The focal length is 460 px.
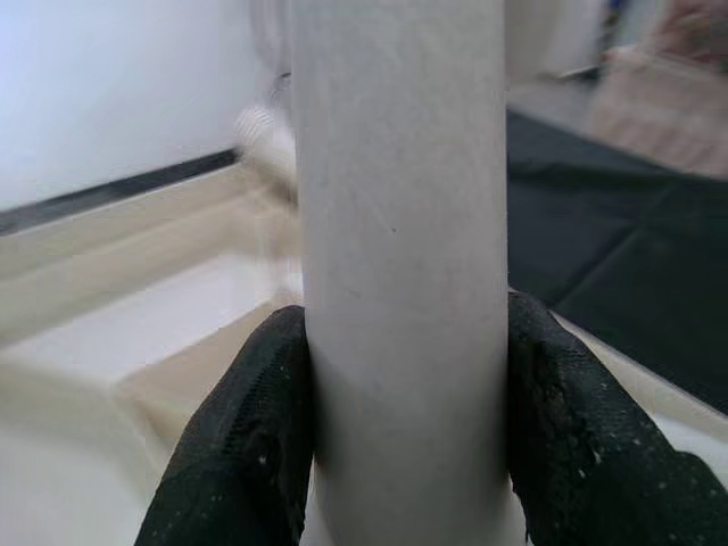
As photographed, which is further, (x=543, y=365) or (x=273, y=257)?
(x=273, y=257)

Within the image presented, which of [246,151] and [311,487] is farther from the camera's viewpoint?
[246,151]

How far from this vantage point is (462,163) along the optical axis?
6.5 cm

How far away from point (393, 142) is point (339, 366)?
3.5 cm

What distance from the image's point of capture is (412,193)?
2.52 inches

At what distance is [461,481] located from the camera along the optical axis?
0.237ft

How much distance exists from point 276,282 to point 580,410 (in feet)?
0.849

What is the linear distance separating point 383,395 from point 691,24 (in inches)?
51.76

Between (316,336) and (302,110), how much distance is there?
35mm

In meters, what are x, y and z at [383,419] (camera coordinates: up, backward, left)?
(-0.023, -0.071, -0.003)

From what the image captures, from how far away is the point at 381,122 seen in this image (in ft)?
0.208

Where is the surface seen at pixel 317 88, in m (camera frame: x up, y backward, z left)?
(0.026, -0.067, 0.006)

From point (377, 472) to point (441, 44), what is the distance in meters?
0.063

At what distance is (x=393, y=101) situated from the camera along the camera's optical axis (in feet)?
0.206

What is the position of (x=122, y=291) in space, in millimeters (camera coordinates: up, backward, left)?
(-16, -317, 163)

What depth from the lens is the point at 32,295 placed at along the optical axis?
0.970ft

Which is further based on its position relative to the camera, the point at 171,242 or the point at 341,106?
the point at 171,242

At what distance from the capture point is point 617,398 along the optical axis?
0.204 feet

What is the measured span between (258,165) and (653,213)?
0.407 meters

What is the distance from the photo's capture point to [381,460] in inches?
2.84

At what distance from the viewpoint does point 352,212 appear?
0.067m
